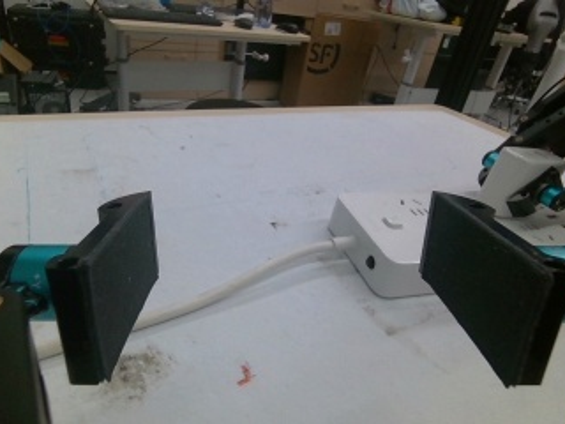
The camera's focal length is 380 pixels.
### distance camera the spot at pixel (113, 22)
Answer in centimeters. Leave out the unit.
124

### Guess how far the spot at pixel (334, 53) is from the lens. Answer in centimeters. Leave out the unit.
263

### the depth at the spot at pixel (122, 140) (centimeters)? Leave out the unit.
39

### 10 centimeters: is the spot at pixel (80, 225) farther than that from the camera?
Yep

